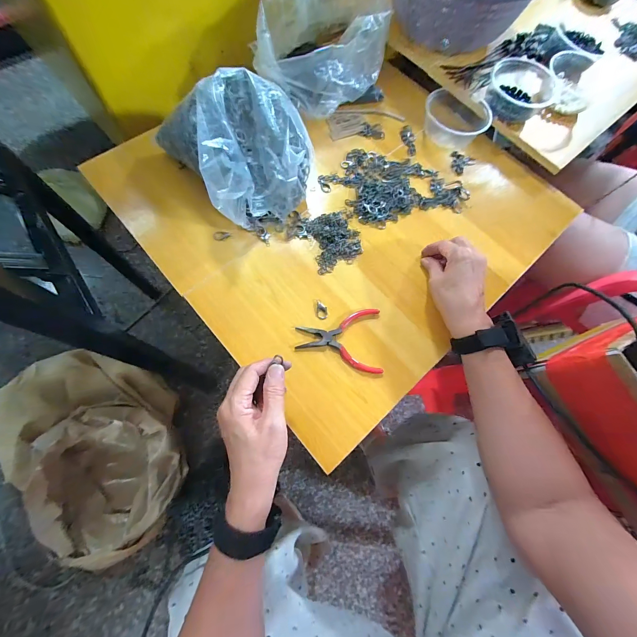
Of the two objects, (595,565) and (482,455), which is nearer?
(595,565)

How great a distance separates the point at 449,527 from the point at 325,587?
497 millimetres

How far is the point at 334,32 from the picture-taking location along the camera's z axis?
20.48 inches

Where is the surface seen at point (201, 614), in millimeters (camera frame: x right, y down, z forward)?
(-103, 260, 254)

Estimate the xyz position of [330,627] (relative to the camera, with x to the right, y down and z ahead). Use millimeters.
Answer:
(15, 391, 366)

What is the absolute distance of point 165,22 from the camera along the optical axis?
1.742 ft

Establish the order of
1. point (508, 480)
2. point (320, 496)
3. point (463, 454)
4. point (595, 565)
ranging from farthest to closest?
1. point (320, 496)
2. point (463, 454)
3. point (508, 480)
4. point (595, 565)

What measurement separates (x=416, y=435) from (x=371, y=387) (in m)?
0.23

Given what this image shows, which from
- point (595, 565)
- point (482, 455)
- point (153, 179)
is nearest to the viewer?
point (595, 565)

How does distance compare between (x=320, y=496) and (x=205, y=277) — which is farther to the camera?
(x=320, y=496)

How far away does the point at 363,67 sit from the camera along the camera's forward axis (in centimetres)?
49.3

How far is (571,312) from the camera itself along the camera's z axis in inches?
24.45

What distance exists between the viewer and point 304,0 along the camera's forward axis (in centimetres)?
47.5

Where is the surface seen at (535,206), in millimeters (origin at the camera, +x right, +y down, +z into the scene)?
(364, -187, 489)

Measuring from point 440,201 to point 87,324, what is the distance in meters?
0.54

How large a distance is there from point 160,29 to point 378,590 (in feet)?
4.22

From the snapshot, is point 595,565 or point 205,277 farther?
point 205,277

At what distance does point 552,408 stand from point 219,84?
0.57 metres

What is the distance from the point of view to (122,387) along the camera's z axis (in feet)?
2.40

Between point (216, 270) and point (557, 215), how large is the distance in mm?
555

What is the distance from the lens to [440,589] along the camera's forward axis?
1.279 ft

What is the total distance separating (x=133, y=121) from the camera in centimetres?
53.5

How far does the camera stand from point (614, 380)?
0.878 ft
